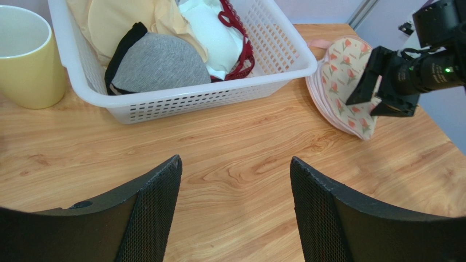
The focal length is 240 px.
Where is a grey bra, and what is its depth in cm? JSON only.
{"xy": [156, 63], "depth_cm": 32.3}
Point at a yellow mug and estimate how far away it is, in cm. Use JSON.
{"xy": [24, 54], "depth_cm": 23.8}
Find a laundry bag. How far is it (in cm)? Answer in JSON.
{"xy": [339, 82], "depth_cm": 48.2}
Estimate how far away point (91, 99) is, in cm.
23.2
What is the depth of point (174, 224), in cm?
29.5
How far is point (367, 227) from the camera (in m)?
0.062
